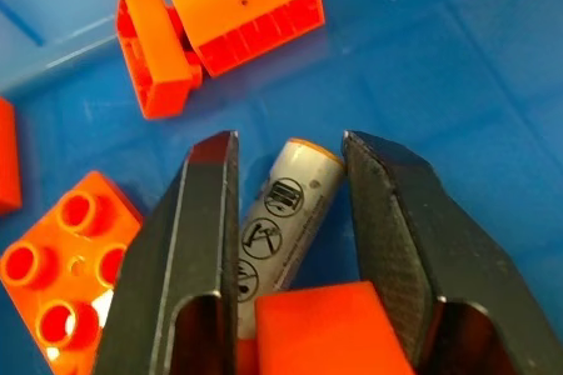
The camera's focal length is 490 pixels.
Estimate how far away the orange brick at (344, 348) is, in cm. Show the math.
True size ~ 1.8 cm
Edges: (258, 348), (402, 348)
Apparent size = 402 - 258 = 144 px
Depth = focal length * true size / apparent size = 490 * 1.8 / 144 = 6.1 cm
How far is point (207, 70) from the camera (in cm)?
12.6
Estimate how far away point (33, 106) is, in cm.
13.9
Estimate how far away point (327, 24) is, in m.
0.125
